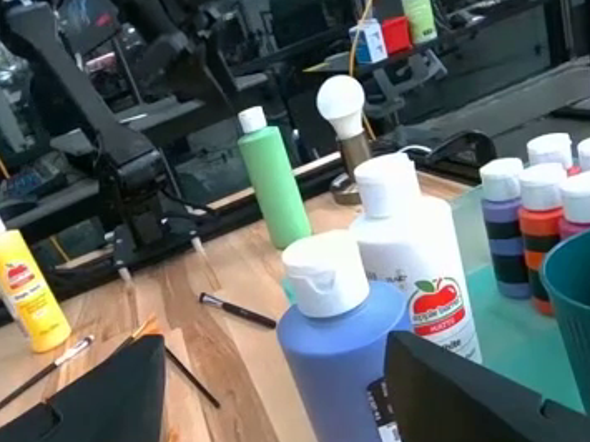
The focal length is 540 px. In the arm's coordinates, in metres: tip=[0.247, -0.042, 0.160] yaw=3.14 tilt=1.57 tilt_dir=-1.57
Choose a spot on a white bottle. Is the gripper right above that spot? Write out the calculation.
White bottle: at (409, 276)
Where the gripper would land: below the picture
Error right in the picture ≈ 0.053 m
Error up in the picture ≈ 0.133 m
Picture right, in the arm's axes = (cos(yaw), sin(yaw)) = (cos(3.14), sin(3.14)) = (-1.000, 0.002)
Picture up, in the arm's axes = (-sin(yaw), cos(yaw)) = (-0.002, -1.000)
Move = error right × picture right + error up × picture up = 0.053 × (-1.000, 0.002) + 0.133 × (-0.002, -1.000) = (-0.053, -0.133) m
New position = tip + move = (0.247, -0.042) + (-0.053, -0.133) = (0.194, -0.175) m
Distance to move = √((-0.053)² + (-0.133)²) = 0.143 m
Lined up (within 0.02 m)? 0.143 ≥ 0.02, so no
